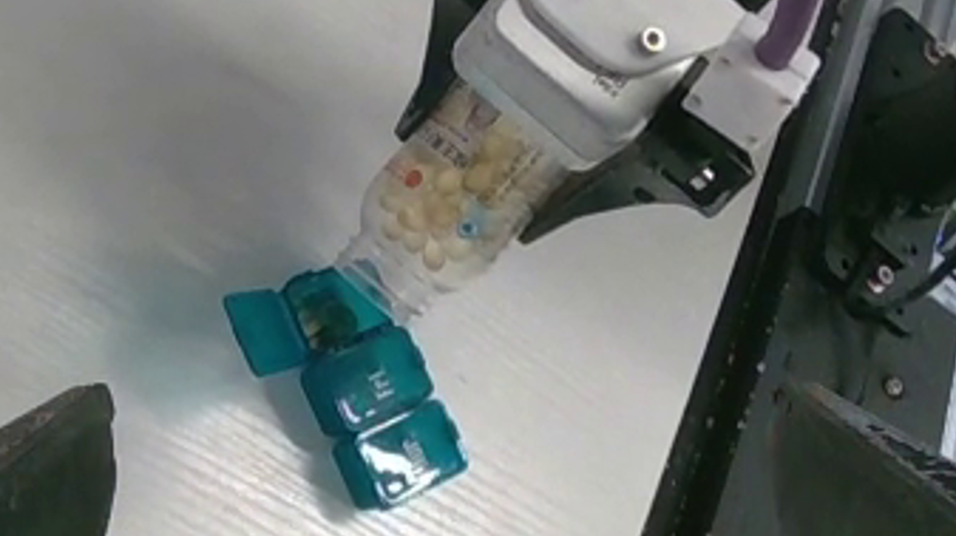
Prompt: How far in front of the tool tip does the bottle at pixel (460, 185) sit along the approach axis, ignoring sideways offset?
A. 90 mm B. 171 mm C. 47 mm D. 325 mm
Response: B. 171 mm

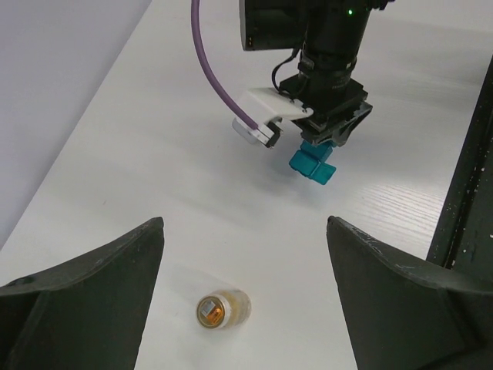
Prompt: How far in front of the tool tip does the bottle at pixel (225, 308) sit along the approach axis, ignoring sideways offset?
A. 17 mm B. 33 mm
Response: B. 33 mm

